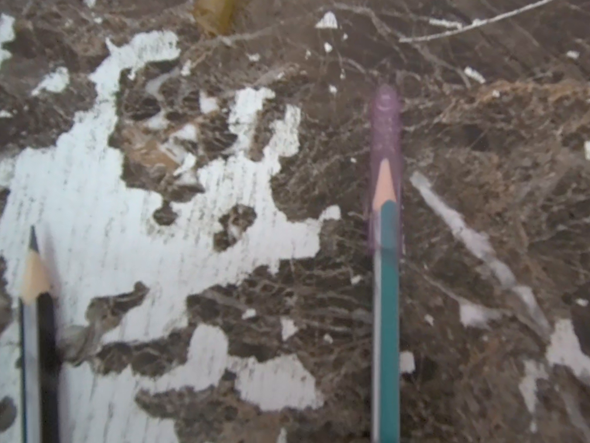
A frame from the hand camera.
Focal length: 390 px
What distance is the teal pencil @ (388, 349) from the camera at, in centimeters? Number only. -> 9.9
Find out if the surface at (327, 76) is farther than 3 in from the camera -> yep
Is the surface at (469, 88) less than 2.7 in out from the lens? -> nope
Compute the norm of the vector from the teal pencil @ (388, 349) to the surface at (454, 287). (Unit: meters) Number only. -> 0.025
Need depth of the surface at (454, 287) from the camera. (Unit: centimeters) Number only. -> 10.3
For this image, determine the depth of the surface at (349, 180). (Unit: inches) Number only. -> 4.6
